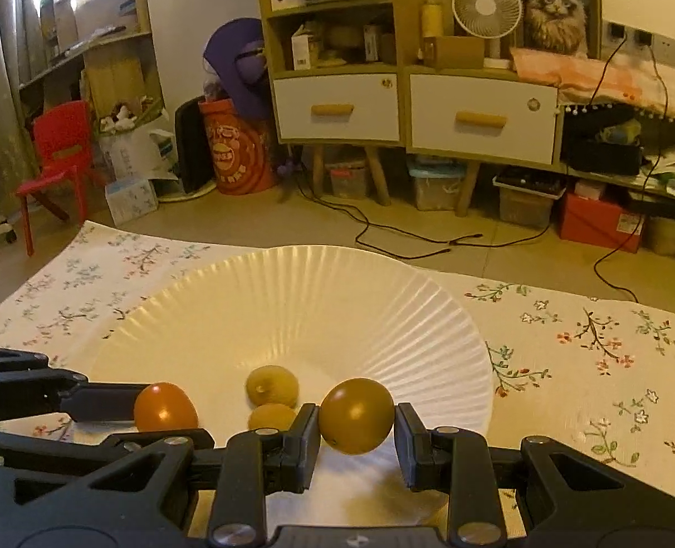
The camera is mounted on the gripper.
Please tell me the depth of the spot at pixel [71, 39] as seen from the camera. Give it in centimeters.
171.8
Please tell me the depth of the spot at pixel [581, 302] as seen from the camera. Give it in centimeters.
26.0
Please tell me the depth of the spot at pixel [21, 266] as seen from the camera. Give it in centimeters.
124.7
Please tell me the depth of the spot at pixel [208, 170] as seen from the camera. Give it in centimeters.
144.8
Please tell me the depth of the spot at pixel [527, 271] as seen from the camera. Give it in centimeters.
87.5
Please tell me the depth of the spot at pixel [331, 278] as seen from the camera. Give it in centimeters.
26.5
